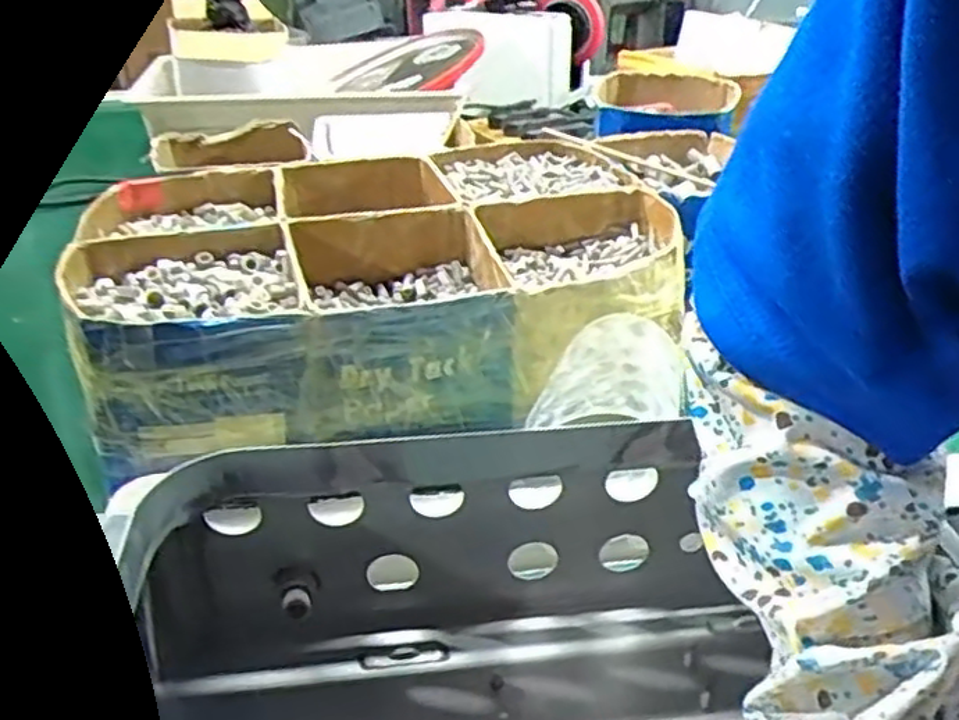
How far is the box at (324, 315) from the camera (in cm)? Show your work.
Endpoints: (66, 342), (685, 247)
True size: about 43.9 cm
Size in the image = sqrt((685 - 66)^2 + (342 - 247)^2) = 626 px
Focal length: about 850 px
Depth = focal length * true size / size in the image = 850 * 43.9 / 626 = 59.6 cm
